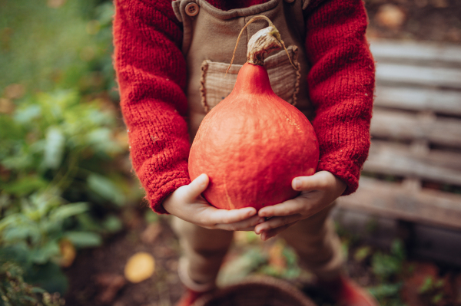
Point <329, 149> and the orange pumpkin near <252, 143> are 127 millimeters apart.
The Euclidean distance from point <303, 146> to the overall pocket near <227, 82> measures 156 millimeters.
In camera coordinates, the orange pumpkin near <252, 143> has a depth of 395 millimeters.
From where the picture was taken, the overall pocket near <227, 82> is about 502 millimeters away.
